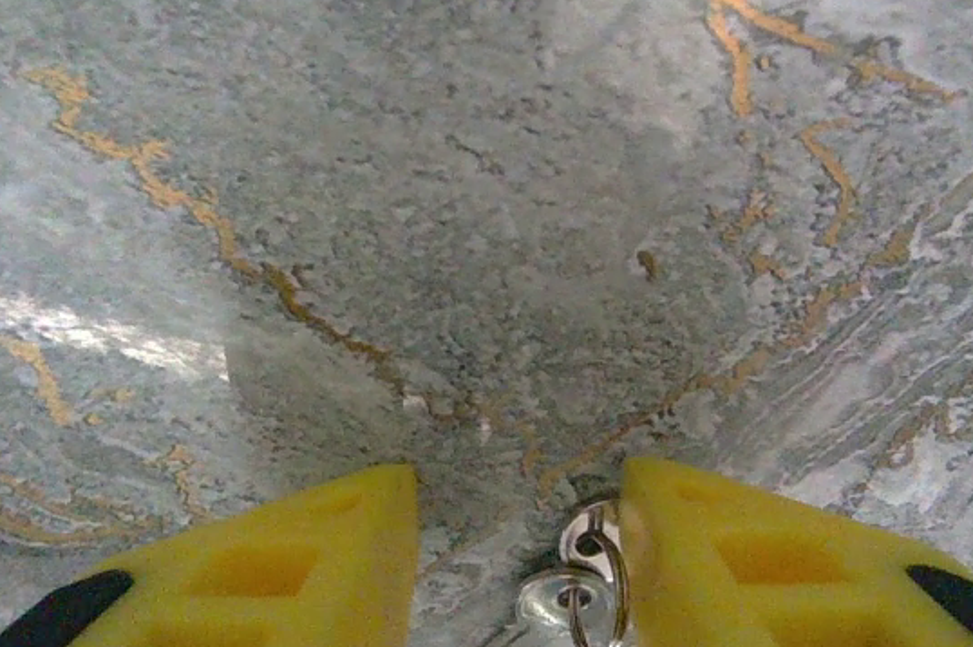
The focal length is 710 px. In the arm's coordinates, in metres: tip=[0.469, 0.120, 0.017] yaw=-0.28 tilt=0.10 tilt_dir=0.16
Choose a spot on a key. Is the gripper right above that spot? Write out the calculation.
Key: pixel (576, 593)
Spot straight below the gripper: (518, 491)
Gap right in the picture ≈ 0.008 m
Gap up in the picture ≈ -0.020 m
Picture right, in the arm's axes = (cos(yaw), sin(yaw)) = (cos(-0.28), sin(-0.28)) = (0.961, -0.276)
Picture up, in the arm's axes = (-sin(yaw), cos(yaw)) = (0.276, 0.961)
Move = gap right × picture right + gap up × picture up = 0.008 × (0.961, -0.276) + (-0.020) × (0.276, 0.961) = (0.002, -0.021) m
New position = tip + move = (0.469, 0.120) + (0.002, -0.021) = (0.471, 0.099) m
Length of the move = √(0.002² + (-0.021)²) = 0.021 m
Lined up (within 0.02 m)? 0.021 ≥ 0.02, so no
